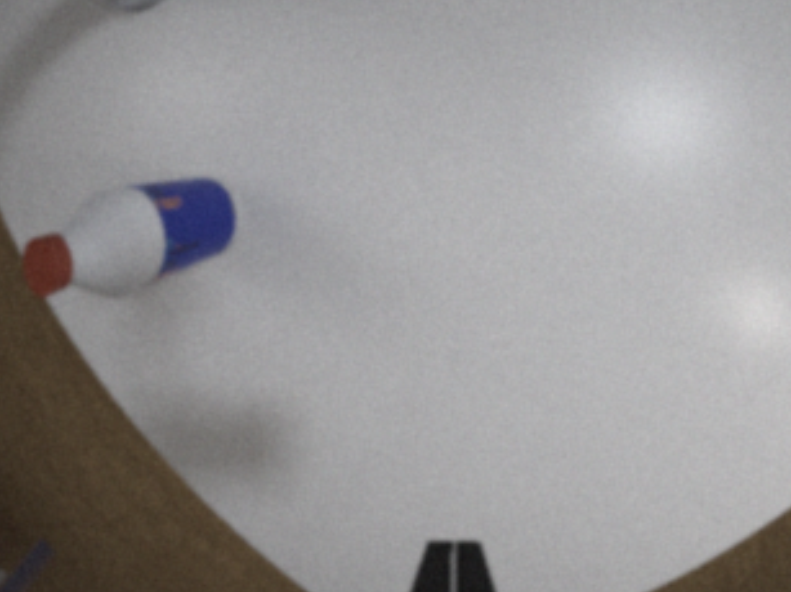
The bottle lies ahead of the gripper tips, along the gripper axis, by 89 mm.
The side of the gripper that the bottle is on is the left.
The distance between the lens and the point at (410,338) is 340 mm.
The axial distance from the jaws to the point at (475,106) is 218 mm.
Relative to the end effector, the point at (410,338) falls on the left.
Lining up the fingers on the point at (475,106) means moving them 12 mm right and 158 mm up.
